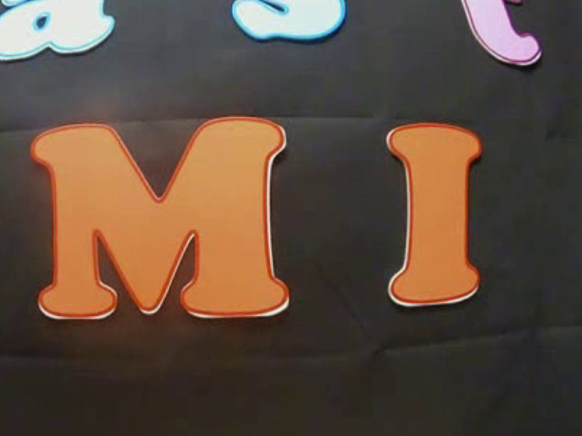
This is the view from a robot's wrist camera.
distance camera to the surface at (299, 315): 60cm
the surface at (166, 227) z distance from camera: 58cm
the surface at (265, 74) z-depth: 63cm
